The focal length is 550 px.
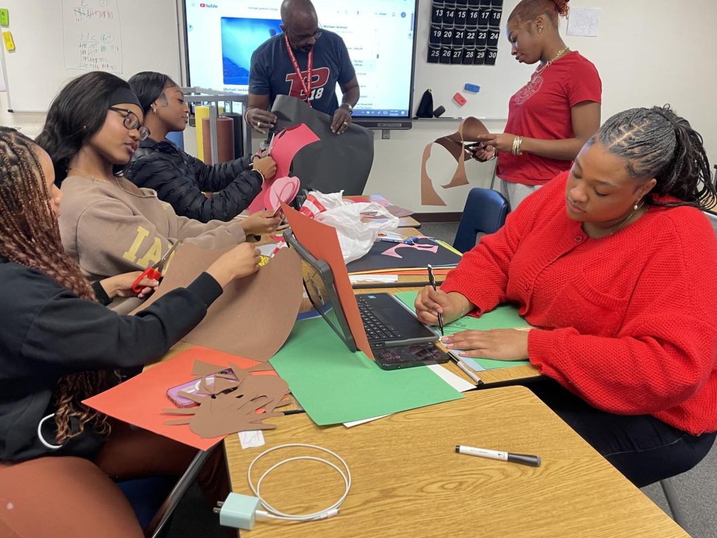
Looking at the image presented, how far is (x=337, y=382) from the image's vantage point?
1104mm

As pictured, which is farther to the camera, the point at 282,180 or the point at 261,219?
the point at 282,180

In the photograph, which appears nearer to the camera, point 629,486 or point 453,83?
point 629,486

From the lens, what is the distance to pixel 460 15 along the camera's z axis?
451 cm

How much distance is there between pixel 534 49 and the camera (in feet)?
8.09

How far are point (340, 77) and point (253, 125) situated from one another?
91 centimetres

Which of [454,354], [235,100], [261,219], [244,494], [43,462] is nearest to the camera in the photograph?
[244,494]

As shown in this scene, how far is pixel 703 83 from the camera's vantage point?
525 cm

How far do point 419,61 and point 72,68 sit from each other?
2716 millimetres

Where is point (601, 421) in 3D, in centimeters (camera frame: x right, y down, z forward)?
(56, 35, 130)

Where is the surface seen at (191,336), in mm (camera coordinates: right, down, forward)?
(-383, 155, 1273)

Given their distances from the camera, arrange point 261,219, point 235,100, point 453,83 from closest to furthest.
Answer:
point 261,219 < point 235,100 < point 453,83

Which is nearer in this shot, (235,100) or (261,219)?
(261,219)

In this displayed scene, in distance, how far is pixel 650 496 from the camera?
75.8 inches

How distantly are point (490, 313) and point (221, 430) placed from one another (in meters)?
0.83

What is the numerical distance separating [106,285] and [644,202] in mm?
1349

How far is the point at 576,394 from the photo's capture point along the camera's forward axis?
1.19m

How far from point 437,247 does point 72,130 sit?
1.27m

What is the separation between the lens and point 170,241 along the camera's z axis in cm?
175

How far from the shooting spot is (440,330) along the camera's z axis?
137 cm

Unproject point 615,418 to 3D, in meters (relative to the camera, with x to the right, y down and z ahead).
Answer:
(0.60, 0.34, 1.30)

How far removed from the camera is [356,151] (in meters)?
2.61

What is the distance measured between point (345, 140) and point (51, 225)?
170cm
